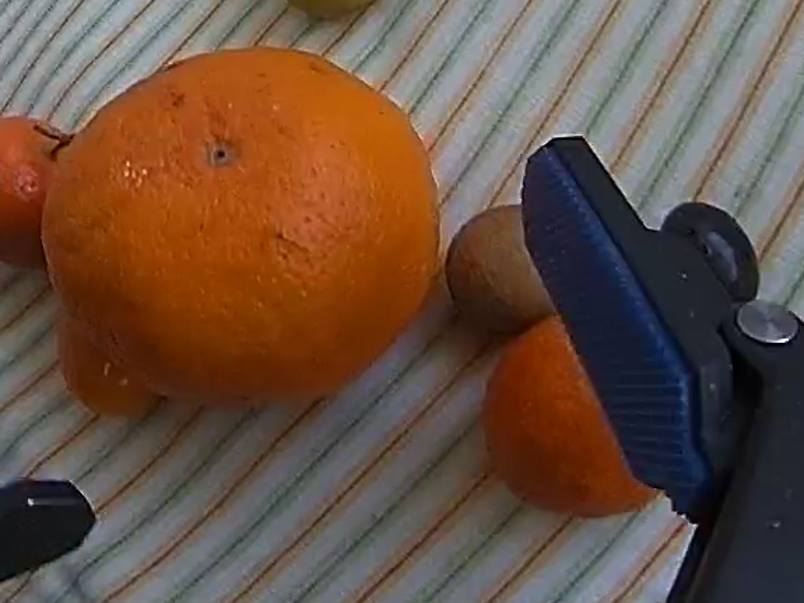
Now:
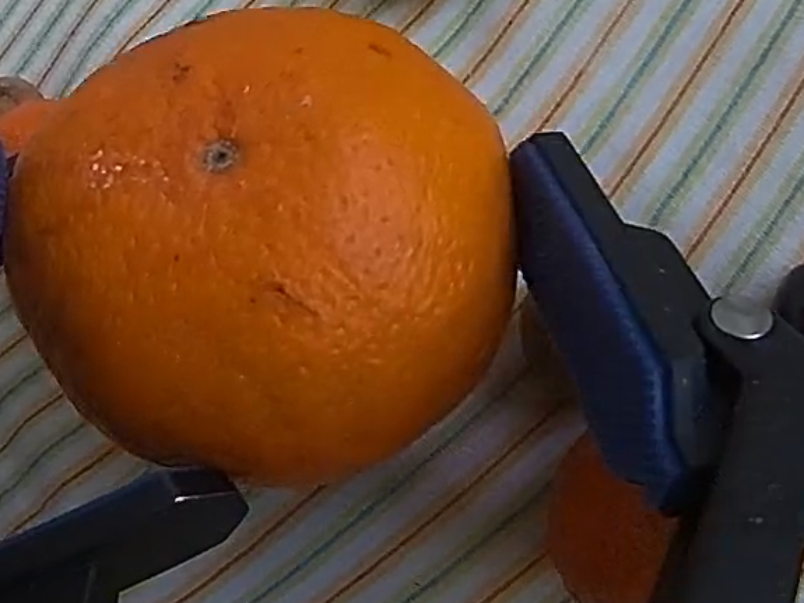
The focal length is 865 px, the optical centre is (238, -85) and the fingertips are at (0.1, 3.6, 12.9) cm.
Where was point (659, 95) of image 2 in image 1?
[549, 87]
